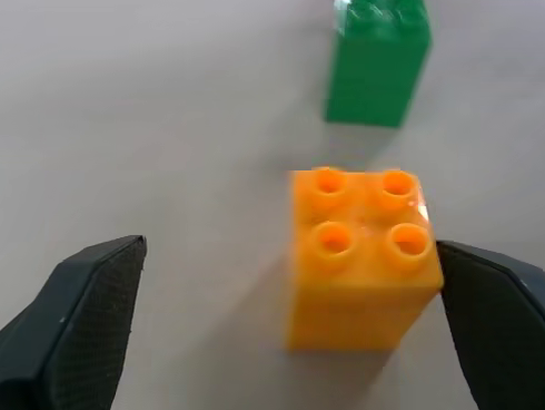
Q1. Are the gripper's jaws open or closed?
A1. The jaws are open, with a wide gap between them.

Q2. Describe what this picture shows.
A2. An orange toy brick with four studs sits between two dark gripper jaws, with a green brick behind it, partly cut off by the top edge.

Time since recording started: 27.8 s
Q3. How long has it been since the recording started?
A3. 27.8 seconds

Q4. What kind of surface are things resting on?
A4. They are resting on a plain, smooth, light grey surface.

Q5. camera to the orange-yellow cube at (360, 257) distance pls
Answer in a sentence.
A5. Its depth is about 99 mm.

